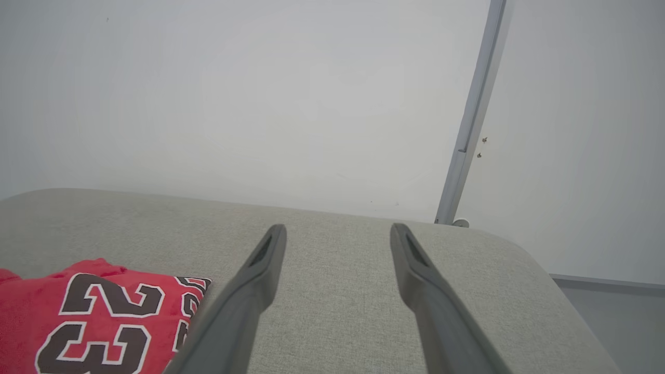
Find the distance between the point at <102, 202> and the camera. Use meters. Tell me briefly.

The distance from the camera to the point at <102, 202> is 0.485m.

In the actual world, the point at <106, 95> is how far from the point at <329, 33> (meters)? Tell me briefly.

The straight-line distance between the point at <106, 95> and the point at <329, 33> is 0.533m.

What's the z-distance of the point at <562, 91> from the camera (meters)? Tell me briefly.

The estimated depth of the point at <562, 91> from the camera is 0.549m.

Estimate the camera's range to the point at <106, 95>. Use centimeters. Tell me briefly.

The camera sees the point at <106, 95> at a depth of 58.1cm.

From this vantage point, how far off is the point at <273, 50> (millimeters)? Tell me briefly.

The depth of the point at <273, 50> is 517mm.

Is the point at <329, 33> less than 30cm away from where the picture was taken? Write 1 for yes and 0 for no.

0

